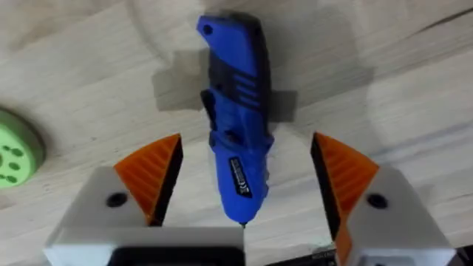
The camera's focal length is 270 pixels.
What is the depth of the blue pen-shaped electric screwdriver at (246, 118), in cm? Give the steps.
Physical size ≈ 4.6 cm
Edge pixels: (210, 120), (267, 117)
Size in the image = √((267 - 210)² + (120 - 117)²) = 57 px
Depth = focal length × physical size / size in the image = 270 × 4.6 / 57 = 21.8 cm
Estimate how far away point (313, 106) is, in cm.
24.9
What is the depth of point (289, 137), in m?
0.27
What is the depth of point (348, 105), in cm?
24.9
